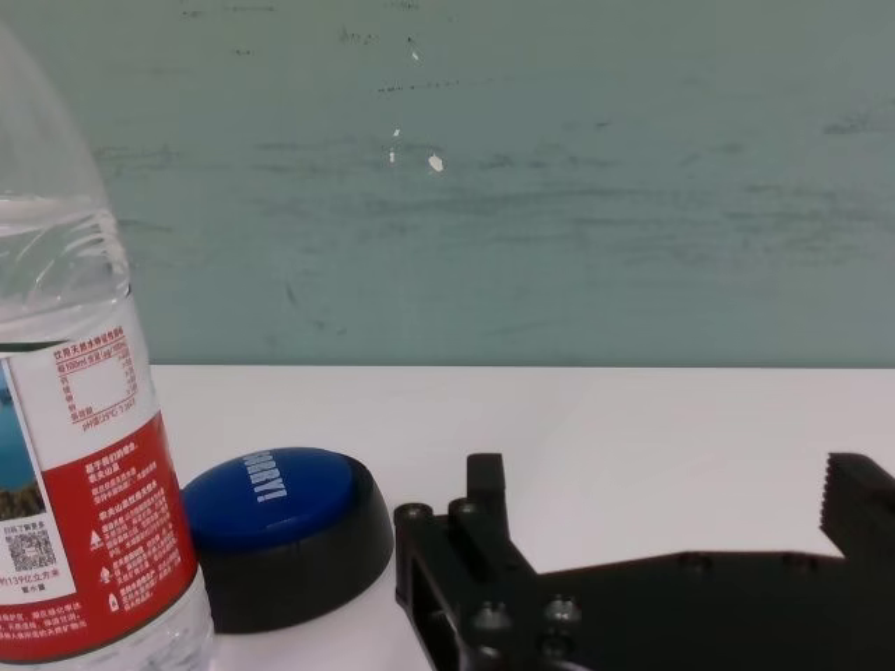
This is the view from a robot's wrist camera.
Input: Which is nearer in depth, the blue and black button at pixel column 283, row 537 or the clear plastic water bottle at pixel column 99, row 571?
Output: clear plastic water bottle
